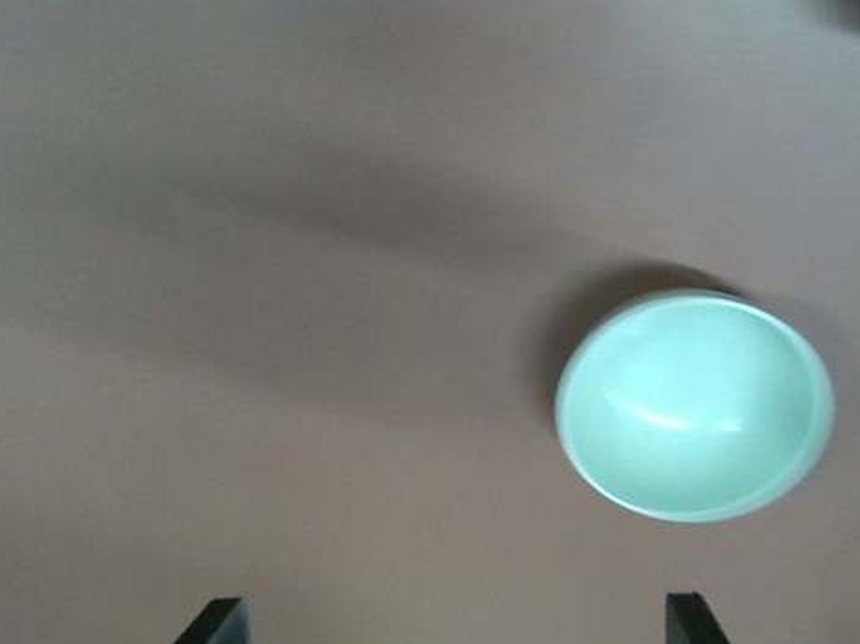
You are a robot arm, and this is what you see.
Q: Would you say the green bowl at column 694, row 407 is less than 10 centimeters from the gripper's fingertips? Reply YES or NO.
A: NO
